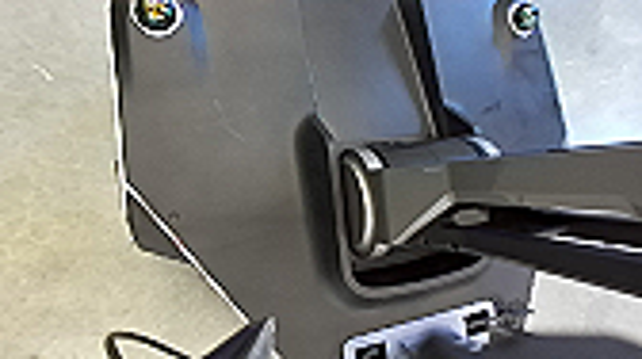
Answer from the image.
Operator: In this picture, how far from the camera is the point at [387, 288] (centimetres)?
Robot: 39.9
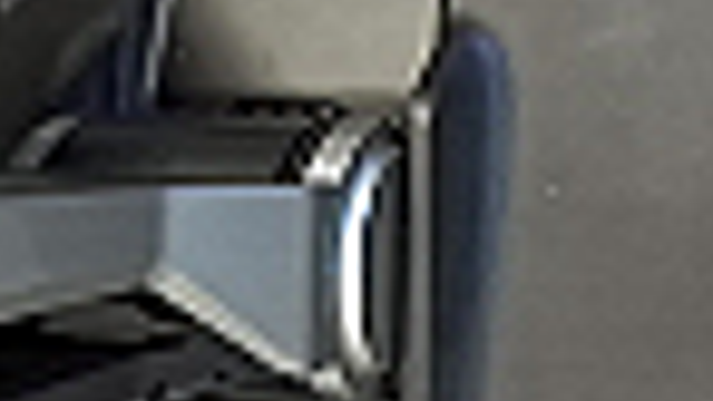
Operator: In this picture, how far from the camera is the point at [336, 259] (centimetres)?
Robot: 33.6
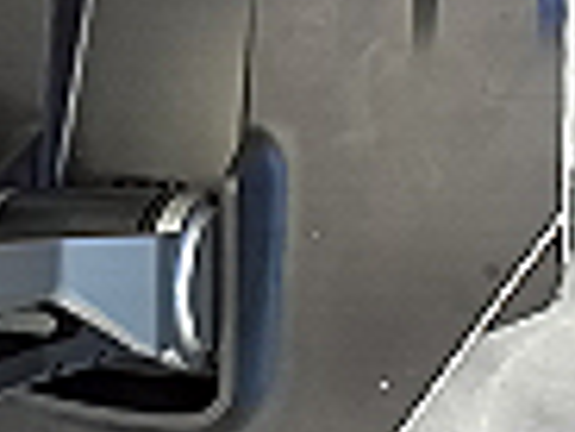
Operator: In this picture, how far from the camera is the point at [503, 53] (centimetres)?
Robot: 38.8
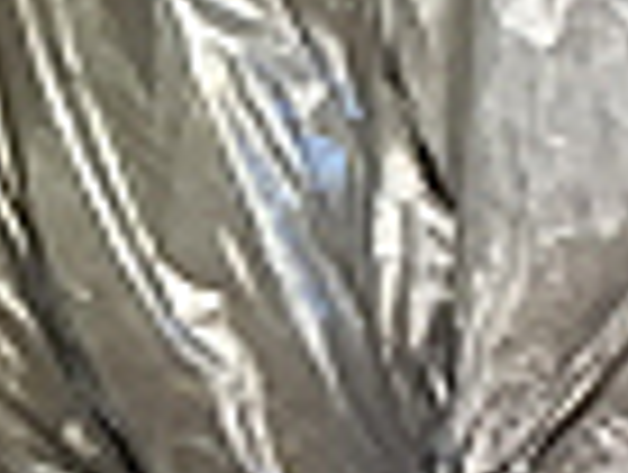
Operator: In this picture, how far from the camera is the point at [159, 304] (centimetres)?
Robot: 11.4
